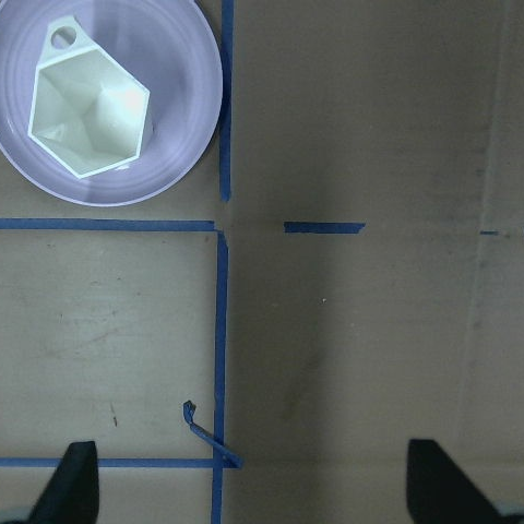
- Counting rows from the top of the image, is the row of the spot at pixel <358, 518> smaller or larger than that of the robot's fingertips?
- larger
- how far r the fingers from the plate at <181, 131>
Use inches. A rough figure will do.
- 13 inches
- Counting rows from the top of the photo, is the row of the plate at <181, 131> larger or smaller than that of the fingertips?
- smaller
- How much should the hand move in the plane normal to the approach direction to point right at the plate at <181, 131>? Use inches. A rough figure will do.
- left: 2 inches, up: 6 inches
